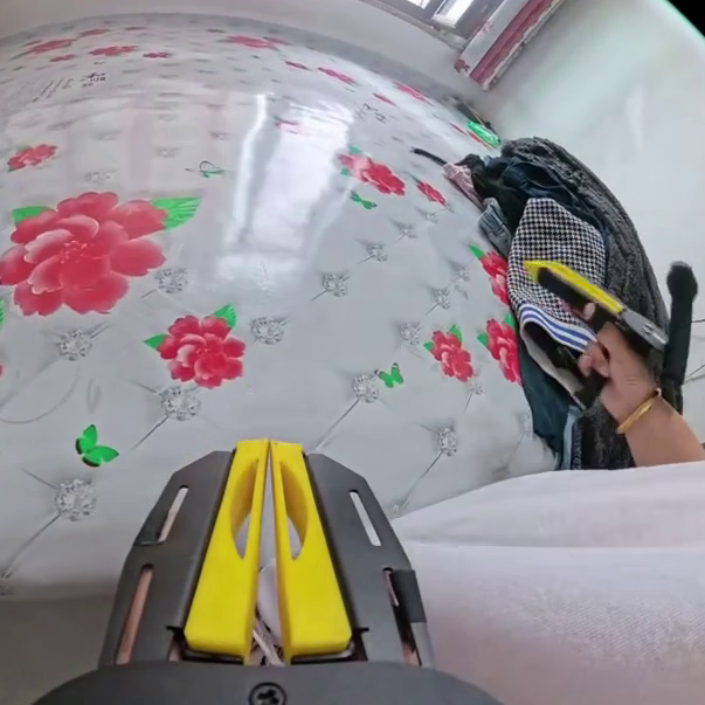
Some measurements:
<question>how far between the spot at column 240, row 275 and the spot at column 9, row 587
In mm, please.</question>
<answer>about 391 mm</answer>
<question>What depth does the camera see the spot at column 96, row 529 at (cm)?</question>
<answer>about 17.3 cm</answer>
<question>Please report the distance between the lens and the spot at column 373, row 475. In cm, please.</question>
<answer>about 31.7 cm</answer>
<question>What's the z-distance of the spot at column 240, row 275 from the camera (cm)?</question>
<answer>about 36.0 cm</answer>
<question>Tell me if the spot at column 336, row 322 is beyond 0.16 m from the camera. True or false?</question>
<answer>true</answer>
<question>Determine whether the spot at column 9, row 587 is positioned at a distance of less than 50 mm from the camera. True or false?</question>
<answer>false</answer>
